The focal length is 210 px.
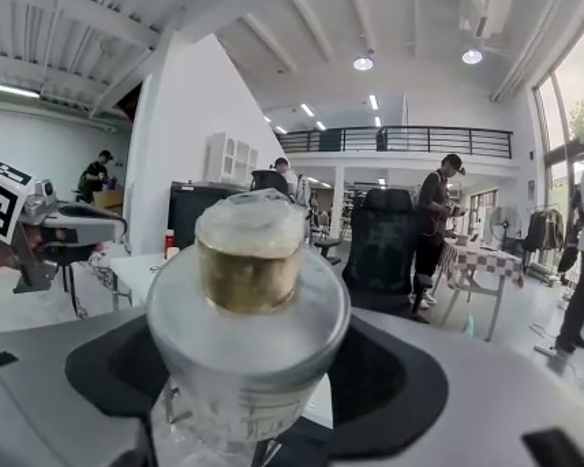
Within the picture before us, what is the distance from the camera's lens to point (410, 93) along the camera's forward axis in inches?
211.42

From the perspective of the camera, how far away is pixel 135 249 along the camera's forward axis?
1350 mm

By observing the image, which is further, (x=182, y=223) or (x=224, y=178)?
(x=224, y=178)

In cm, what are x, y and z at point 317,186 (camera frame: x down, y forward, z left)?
(-162.6, 714.7, -91.0)

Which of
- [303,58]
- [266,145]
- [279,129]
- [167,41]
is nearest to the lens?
[167,41]

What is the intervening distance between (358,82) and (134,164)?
7145mm

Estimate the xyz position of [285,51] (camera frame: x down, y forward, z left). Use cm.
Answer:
(-605.9, 538.9, -5.9)

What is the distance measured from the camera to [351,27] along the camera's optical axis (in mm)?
4226

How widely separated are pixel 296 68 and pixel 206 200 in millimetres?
7493

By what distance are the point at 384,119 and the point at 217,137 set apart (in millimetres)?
6376

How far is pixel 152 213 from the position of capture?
4.483ft

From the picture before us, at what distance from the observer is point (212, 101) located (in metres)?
2.511

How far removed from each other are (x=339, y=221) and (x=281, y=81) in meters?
5.543

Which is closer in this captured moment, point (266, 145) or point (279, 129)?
point (266, 145)

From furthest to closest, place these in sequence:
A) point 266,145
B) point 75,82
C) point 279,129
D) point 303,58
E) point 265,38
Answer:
point 279,129 → point 303,58 → point 265,38 → point 266,145 → point 75,82

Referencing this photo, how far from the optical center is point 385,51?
15.809 feet

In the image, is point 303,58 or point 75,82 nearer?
point 75,82

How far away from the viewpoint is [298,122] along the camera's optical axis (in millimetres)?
7147

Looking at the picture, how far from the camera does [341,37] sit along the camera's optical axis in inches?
183.52

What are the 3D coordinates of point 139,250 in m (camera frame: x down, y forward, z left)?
(0.166, 1.327, 1.156)

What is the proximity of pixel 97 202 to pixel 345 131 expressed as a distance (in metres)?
6.971

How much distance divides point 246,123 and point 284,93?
4563 mm

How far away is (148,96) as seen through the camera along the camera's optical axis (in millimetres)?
1201
